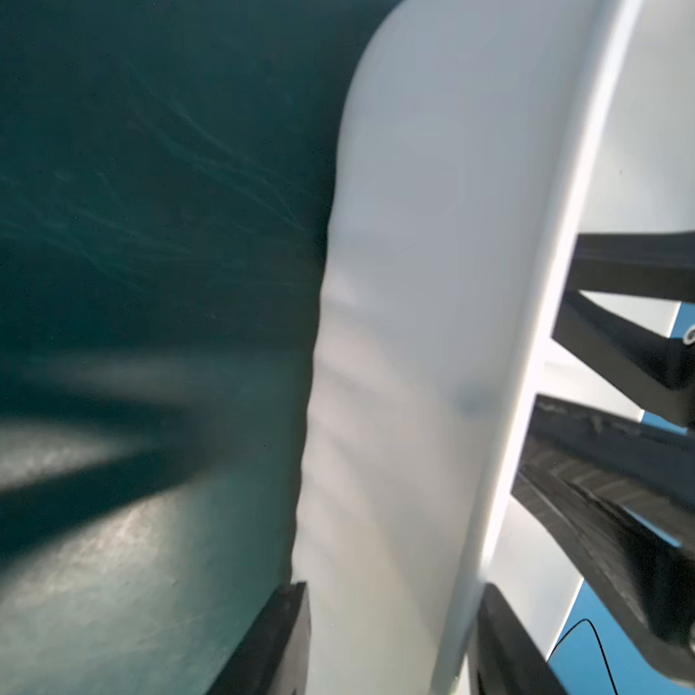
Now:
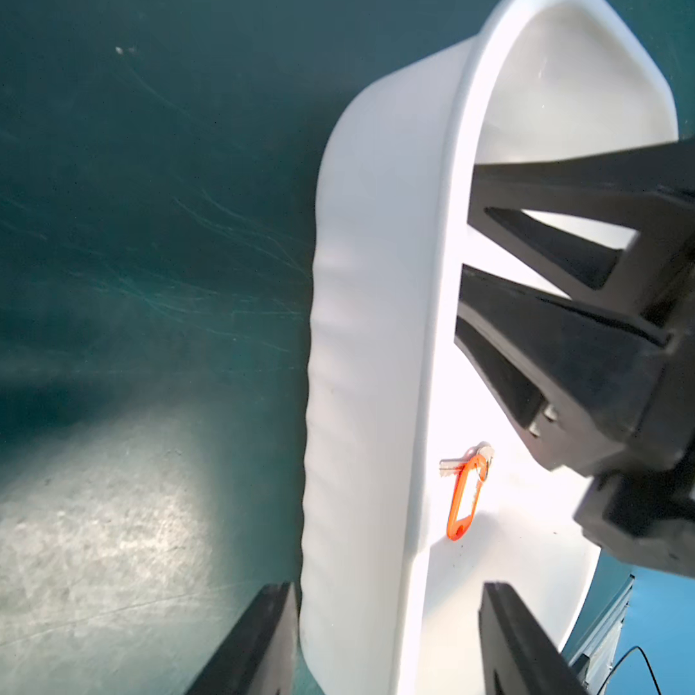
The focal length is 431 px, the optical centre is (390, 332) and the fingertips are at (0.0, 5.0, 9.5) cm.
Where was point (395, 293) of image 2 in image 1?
[461, 277]
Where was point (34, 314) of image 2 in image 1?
out of view
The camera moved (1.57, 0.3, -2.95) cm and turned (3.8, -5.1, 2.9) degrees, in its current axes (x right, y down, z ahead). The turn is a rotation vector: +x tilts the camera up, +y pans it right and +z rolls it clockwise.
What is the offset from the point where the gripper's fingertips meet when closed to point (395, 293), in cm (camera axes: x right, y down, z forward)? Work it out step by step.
Same point in image 1: (461, 277)
Lens distortion: small
Without the rotation = (461, 277) rotated by (-3.8, 5.1, -2.9) degrees = (498, 301)
Parallax in x = 498 - 395 = 103 px
Pixels from centre = 498 - 390 = 108 px
Depth = (focal length * move right - pixels from centre * move ahead) / parallax = (431 * 1.57 - 108 * (-2.95)) / 103 = (676.67 - (-318.6)) / 103 = 995.27 / 103 = 9.7 cm
Right of the camera = (x - centre x) * depth / focal length = (395 - 390) * 9.7 / 431 = 0.1 cm
Down from the camera = (y - centre y) * depth / focal length = (293 - 332) * 9.7 / 431 = -0.9 cm
From the fingertips = (right, down, depth) - fingertips = (0.1, -0.9, 9.7) - (0.0, 5.0, 9.5) = (0.1, -5.9, 0.2) cm
Between the fingers? no
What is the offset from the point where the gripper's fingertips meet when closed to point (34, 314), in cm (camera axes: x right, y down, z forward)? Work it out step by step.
Same point in image 1: out of view, so can't triangulate
Depth by eye: about 9.5 cm
Right of the camera = (x - centre x) * depth / focal length = (34 - 390) * 9.5 / 431 = -7.8 cm
Down from the camera = (y - centre y) * depth / focal length = (314 - 332) * 9.5 / 431 = -0.4 cm
From the fingertips = (right, down, depth) - fingertips = (-7.8, -0.4, 9.5) - (0.0, 5.0, 9.5) = (-7.8, -5.4, 0.0) cm
Between the fingers? no
